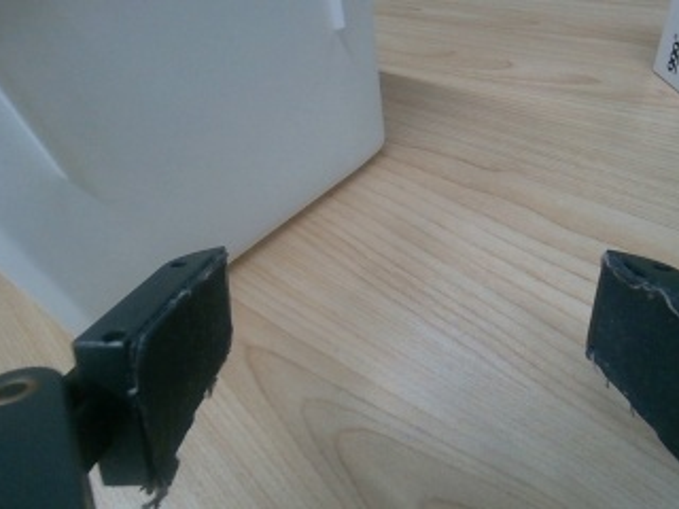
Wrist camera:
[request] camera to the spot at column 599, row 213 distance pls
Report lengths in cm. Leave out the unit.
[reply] 17.1
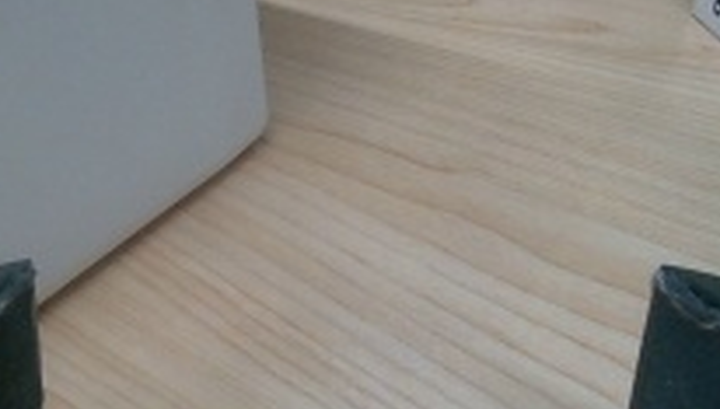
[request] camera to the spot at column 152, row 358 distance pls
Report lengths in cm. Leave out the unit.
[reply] 16.9
